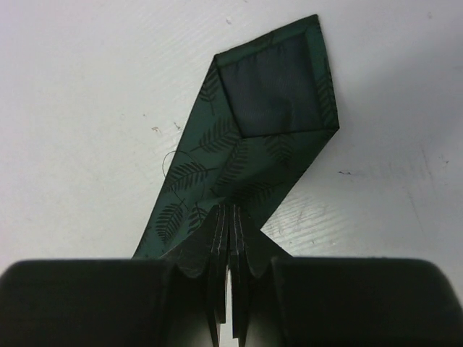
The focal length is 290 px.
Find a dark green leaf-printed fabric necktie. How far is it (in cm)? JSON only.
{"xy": [262, 119], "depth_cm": 14.3}
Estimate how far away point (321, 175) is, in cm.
15.9
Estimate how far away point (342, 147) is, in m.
0.15
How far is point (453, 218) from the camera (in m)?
0.14
